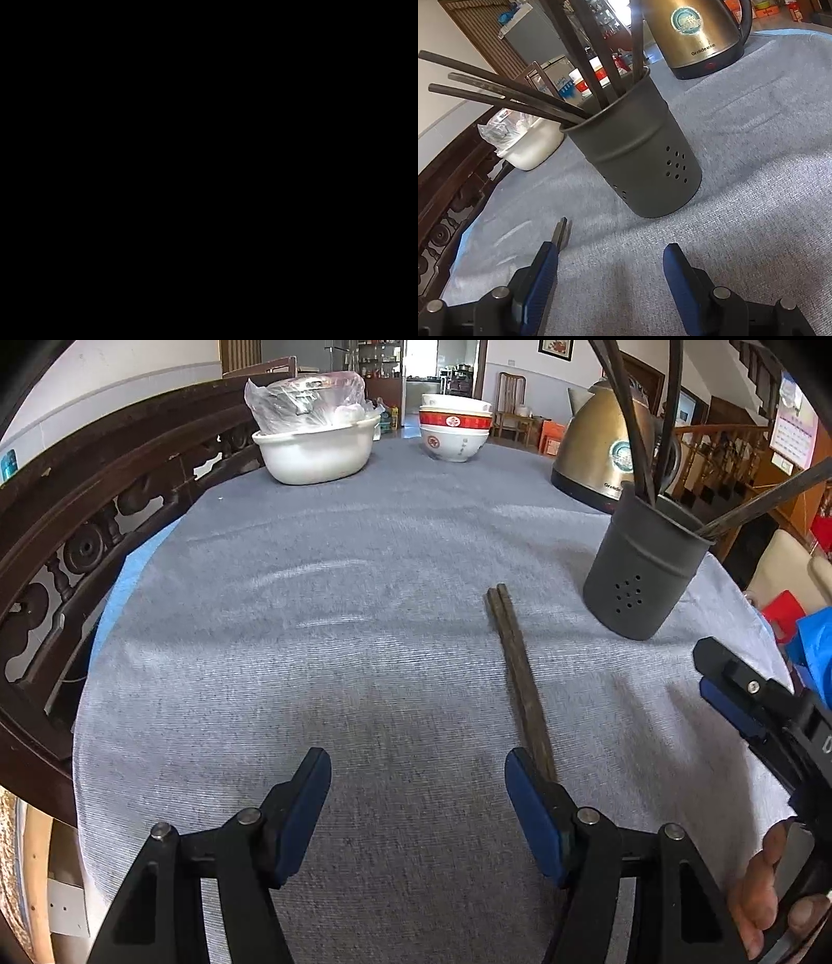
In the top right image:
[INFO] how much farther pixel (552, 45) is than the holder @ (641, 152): 240.9 centimetres.
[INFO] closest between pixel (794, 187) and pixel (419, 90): Pixel (794, 187).
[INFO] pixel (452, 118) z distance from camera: 153.9 centimetres.
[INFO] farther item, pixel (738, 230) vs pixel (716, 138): Pixel (716, 138).
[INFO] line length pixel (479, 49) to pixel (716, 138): 284.7 centimetres.
